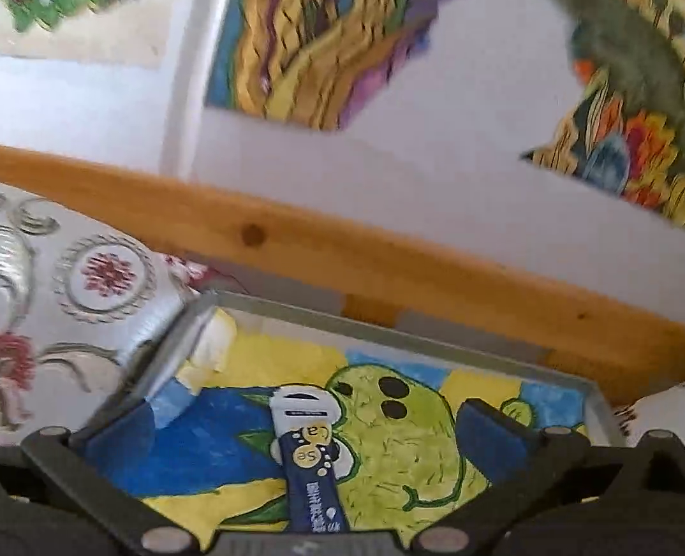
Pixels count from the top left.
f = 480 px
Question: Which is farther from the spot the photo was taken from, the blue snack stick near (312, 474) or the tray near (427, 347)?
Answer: The more distant is the tray.

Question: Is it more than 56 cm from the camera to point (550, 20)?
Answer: No

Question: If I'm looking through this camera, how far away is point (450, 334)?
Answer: Approximately 38.8 cm.

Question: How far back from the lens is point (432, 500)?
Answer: Close to 28.2 cm.

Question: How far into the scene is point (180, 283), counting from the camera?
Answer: Maybe 34.7 cm.

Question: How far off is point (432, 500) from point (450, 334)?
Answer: That's roughly 14.8 cm.

